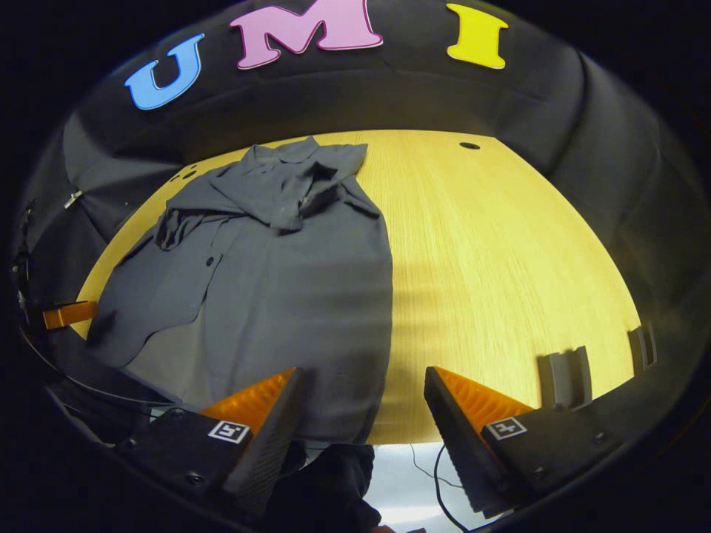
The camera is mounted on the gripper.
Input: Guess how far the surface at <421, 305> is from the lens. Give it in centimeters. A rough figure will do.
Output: Somewhere near 21 cm.
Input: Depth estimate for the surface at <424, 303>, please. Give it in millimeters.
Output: 208 mm, roughly.
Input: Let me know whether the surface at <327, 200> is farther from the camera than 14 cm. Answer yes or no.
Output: Yes
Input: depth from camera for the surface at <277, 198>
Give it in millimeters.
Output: Close to 305 mm.
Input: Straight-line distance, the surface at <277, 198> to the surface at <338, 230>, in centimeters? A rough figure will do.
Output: Best guess: 11 cm.
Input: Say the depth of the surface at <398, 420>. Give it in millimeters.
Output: Somewhere near 140 mm.
